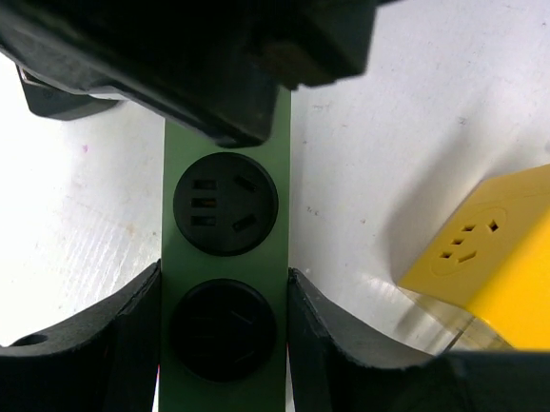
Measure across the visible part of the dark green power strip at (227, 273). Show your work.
Physical size ≈ 4.4 cm
Edge pixels: (162, 272), (287, 275)
Size in the image = sqrt((287 - 162)^2 + (275 - 272)^2) = 125 px
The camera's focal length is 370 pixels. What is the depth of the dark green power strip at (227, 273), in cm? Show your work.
Distance = focal length * physical size / size in the image = 370 * 4.4 / 125 = 13.0 cm
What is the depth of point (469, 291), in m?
0.107
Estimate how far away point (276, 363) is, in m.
0.130
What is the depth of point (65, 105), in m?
0.149
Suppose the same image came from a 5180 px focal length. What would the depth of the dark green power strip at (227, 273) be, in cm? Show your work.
Distance = focal length * physical size / size in the image = 5180 * 4.4 / 125 = 182.3 cm
